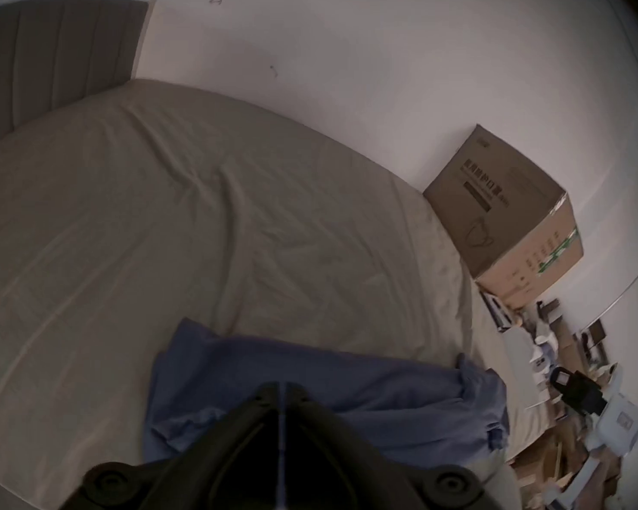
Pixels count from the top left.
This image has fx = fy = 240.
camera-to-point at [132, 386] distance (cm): 14
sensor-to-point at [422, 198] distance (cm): 115
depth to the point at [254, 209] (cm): 38
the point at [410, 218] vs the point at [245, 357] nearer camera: point at [245, 357]
